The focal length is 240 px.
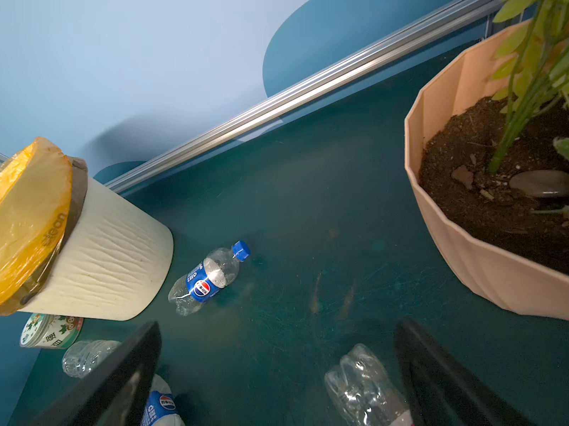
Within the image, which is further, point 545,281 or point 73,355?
point 73,355

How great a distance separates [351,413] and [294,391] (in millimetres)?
100

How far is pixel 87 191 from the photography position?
387 mm

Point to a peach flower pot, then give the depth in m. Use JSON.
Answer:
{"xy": [479, 258], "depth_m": 0.169}

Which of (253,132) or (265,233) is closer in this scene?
(265,233)

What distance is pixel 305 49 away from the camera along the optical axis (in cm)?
41.6

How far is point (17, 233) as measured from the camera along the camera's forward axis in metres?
0.305

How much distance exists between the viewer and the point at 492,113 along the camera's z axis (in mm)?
236

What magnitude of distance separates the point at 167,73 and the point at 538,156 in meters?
0.551

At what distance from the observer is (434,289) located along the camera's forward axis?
301 mm

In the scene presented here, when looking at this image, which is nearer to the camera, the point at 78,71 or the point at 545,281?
the point at 545,281

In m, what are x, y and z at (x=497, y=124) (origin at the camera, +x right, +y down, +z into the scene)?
(0.192, -0.075, 0.230)

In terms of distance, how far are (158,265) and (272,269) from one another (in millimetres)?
265

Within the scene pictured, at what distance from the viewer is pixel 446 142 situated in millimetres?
244

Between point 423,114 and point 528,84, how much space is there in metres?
0.066

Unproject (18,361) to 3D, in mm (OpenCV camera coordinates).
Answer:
(-690, 360, 584)

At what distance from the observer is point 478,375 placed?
256 millimetres

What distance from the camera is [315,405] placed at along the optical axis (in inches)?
11.81
